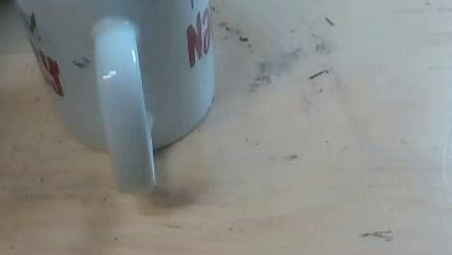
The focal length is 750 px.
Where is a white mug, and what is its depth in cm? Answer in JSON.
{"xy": [106, 8], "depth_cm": 28.1}
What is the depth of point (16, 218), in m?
0.34
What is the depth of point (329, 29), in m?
0.38
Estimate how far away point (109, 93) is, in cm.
27.7
